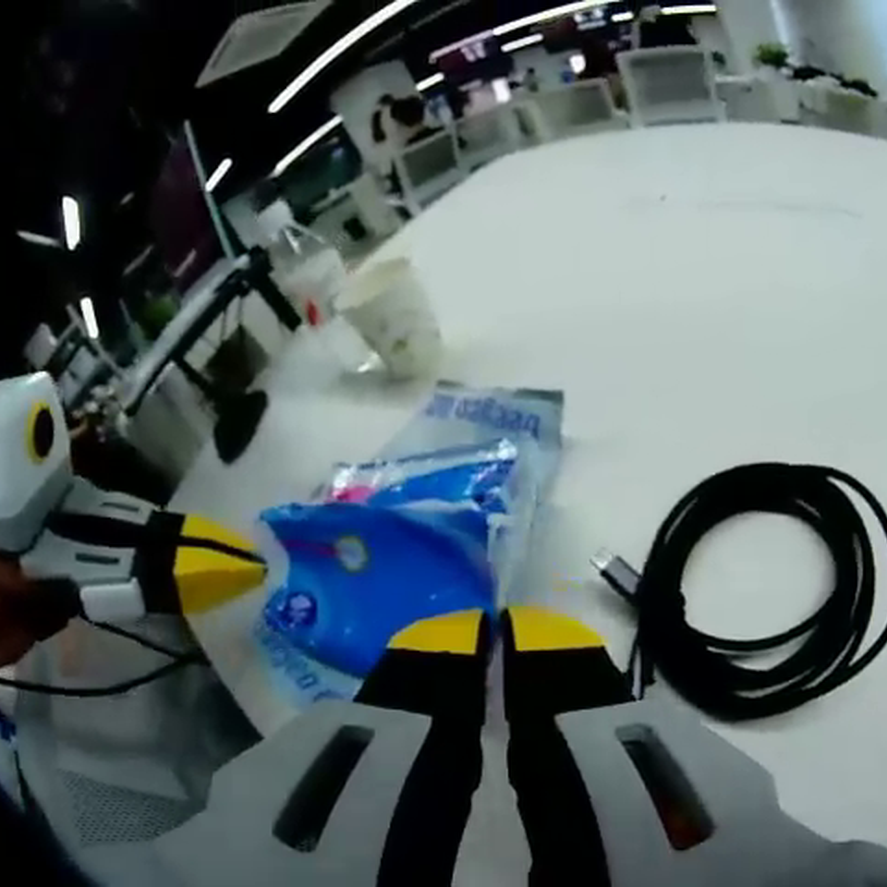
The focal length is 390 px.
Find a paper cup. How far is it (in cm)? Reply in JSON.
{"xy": [383, 300], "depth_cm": 25.5}
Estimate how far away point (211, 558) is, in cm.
14.3
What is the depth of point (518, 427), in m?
0.21
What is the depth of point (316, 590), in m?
0.17
